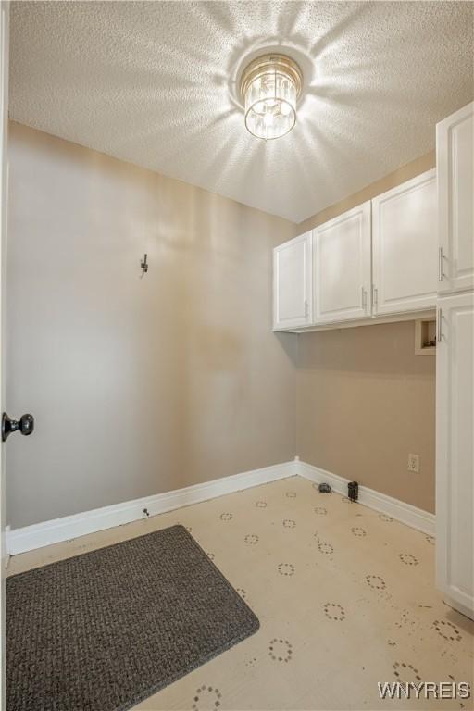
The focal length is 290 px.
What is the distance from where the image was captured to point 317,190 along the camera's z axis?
234 centimetres

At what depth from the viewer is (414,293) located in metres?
1.68

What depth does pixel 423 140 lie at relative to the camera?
180cm

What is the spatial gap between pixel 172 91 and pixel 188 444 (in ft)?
7.15

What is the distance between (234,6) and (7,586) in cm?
274

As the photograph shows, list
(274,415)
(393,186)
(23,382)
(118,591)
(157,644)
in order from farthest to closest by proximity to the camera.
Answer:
(274,415) → (393,186) → (23,382) → (118,591) → (157,644)

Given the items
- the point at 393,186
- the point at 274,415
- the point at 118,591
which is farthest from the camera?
the point at 274,415

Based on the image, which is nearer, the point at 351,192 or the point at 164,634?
the point at 164,634

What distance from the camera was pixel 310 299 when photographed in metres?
2.36

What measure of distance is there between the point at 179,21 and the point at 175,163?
34.4 inches

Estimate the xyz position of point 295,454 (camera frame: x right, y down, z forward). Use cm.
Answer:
(57, 96, 288)

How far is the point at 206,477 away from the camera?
236cm

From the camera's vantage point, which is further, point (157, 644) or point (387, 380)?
point (387, 380)

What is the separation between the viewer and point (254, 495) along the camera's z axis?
7.91 feet

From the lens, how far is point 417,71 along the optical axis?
54.5 inches

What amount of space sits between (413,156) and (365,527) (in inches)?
97.5

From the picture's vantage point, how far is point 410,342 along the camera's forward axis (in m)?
2.00

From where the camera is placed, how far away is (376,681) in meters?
1.03

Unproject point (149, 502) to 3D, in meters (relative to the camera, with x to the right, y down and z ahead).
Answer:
(-0.62, 1.05, 2.10)

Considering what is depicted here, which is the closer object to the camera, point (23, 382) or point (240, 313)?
point (23, 382)

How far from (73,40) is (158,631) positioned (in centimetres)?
252

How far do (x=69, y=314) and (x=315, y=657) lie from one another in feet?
6.80

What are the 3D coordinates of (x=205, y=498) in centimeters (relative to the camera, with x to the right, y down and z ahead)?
(-25, 113, 233)
